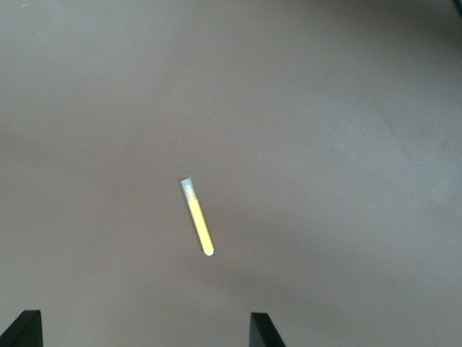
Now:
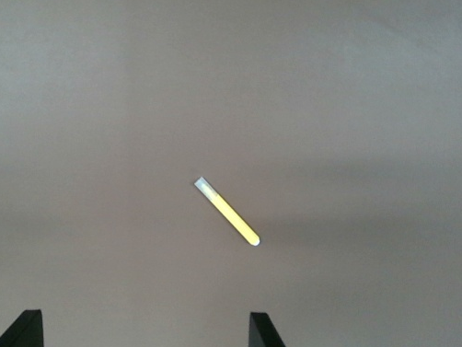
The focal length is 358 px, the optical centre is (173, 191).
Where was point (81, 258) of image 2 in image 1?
[50, 202]
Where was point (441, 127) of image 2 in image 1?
[391, 222]
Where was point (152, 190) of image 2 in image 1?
[141, 171]
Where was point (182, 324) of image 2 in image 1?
[114, 298]
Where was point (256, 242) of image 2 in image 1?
[209, 253]
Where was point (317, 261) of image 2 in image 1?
[251, 290]
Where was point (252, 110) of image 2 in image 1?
[256, 142]
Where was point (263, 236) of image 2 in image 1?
[217, 250]
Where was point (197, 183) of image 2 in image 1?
[183, 182]
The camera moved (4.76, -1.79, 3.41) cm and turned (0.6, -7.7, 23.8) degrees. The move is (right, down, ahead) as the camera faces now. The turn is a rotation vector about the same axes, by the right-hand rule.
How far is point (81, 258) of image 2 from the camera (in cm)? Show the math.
Match in image 1: (50, 202)
Lens distortion: small
Without the rotation = (50, 202) rotated by (-0.6, 7.7, -23.8) degrees = (115, 243)
Disparity in x = 115 - 81 = 34 px
Pixels from centre = 115 - 173 = -58 px
Depth = (focal length * move right - pixels from centre * move ahead) / disparity = (358 * 4.76 - (-58) * 3.41) / 34 = (1704.08 - (-197.78)) / 34 = 1901.86 / 34 = 55.9 cm
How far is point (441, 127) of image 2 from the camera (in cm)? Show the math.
Match in image 1: (391, 222)
Lens distortion: small
Without the rotation = (391, 222) rotated by (-0.6, 7.7, -23.8) degrees = (456, 119)
Disparity in x = 456 - 441 = 15 px
Pixels from centre = 456 - 173 = 283 px
Depth = (focal length * move right - pixels from centre * move ahead) / disparity = (358 * 4.76 - 283 * 3.41) / 15 = (1704.08 - 965.03) / 15 = 739.05 / 15 = 49.3 cm
